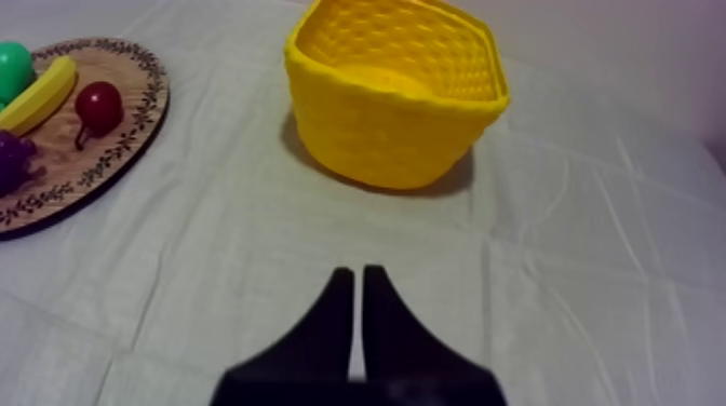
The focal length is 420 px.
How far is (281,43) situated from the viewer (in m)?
0.492

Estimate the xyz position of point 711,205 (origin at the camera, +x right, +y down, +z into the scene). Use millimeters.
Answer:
(526, 3, 501)

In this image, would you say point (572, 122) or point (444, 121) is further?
point (572, 122)

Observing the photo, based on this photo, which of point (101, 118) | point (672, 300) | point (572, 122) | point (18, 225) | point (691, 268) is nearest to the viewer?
point (18, 225)

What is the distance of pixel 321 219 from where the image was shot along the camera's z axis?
1.084 ft

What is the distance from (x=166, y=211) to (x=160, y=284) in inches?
2.59

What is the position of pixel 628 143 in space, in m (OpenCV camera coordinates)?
(0.377, -0.091, 0.539)

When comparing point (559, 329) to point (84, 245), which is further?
point (559, 329)

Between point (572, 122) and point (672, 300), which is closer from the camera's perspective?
point (672, 300)

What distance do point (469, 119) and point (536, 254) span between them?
0.145 meters

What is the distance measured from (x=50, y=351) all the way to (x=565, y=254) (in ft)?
1.407

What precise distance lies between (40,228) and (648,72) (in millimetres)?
853

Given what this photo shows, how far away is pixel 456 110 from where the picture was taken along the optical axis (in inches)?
11.21

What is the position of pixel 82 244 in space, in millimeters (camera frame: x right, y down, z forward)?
(-222, 31, 262)

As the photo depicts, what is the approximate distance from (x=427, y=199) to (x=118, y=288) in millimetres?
263

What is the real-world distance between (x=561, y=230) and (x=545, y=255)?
0.044m

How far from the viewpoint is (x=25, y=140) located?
26.6 centimetres

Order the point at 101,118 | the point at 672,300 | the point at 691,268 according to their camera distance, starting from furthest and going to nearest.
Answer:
1. the point at 691,268
2. the point at 672,300
3. the point at 101,118

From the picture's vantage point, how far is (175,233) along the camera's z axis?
290 millimetres

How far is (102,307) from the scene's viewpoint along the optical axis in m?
0.237

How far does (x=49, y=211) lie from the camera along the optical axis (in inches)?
10.17

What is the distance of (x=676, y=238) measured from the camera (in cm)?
42.5

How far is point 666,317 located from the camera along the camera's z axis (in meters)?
0.338
